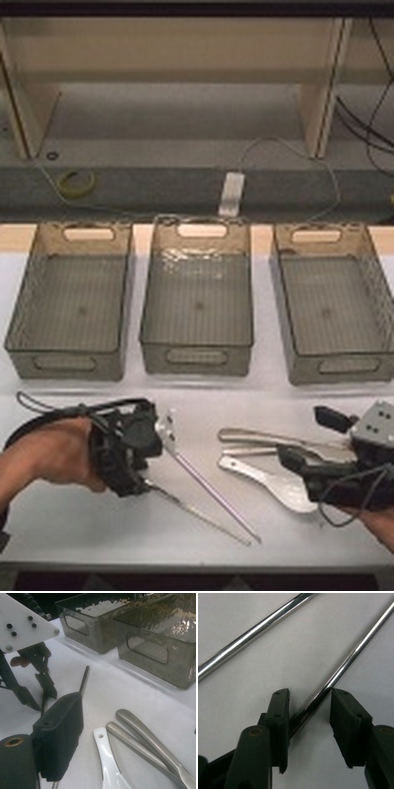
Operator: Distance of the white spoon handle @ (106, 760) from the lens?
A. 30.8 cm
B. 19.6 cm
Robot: B
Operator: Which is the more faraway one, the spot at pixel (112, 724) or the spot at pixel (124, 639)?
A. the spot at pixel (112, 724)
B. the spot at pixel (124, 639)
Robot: B
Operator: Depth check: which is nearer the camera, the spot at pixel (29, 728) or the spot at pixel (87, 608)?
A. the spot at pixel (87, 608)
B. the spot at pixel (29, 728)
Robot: B
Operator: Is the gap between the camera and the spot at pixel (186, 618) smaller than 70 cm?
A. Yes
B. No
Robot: A
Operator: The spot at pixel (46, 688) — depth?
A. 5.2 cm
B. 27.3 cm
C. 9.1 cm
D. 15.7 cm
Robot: B
